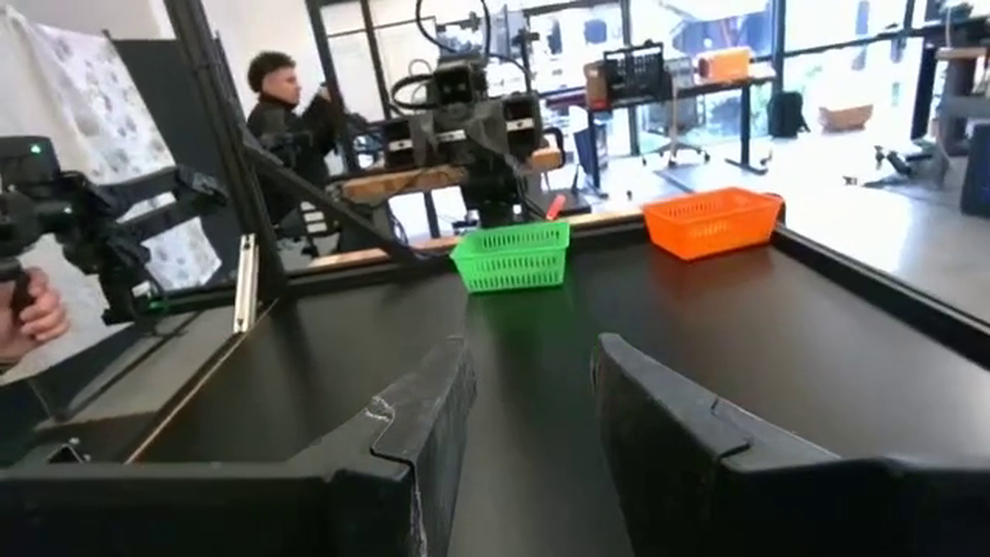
Question: Moving the orange basket at (709,223) horizontally to reach the green basket at (511,257): right or left?
[A] right
[B] left
Answer: [B] left

Question: Is the green basket at (511,257) narrow enough to grasp if the fingers open to 7 cm?
[A] No
[B] Yes
Answer: [A] No

